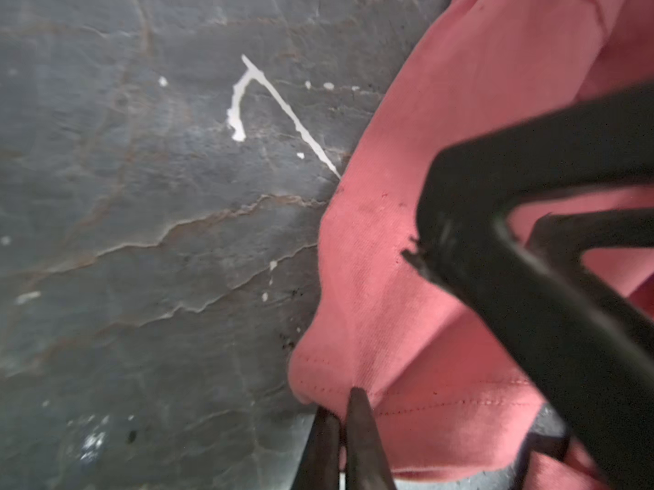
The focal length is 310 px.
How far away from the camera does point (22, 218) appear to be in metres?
0.09

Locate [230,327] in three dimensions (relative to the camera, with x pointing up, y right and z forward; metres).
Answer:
(-0.024, -0.029, 0.098)

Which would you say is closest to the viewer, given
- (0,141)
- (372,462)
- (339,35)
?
(372,462)

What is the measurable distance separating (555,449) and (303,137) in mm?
161

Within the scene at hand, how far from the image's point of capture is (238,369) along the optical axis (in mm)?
99

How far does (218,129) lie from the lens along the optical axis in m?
0.10

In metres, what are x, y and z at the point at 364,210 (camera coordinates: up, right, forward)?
(0.011, 0.013, 0.106)

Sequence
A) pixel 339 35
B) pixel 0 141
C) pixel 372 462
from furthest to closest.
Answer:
pixel 339 35 > pixel 0 141 > pixel 372 462

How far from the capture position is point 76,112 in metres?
0.09

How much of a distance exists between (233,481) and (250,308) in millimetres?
50

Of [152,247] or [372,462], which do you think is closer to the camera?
[372,462]

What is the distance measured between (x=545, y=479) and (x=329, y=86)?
16.3 cm

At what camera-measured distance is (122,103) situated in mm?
90

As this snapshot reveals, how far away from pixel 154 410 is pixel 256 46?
4.26 inches

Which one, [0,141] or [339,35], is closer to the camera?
[0,141]

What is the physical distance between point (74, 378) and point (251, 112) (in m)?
0.09

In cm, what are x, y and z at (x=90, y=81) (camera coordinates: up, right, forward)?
(4.2, -6.5, 8.8)

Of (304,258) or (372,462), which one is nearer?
(372,462)

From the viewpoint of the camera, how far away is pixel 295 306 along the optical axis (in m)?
0.10

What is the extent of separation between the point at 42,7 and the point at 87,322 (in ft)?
0.26

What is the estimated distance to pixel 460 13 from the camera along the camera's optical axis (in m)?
0.12

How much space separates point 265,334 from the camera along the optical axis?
101 mm

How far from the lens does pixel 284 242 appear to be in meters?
0.10
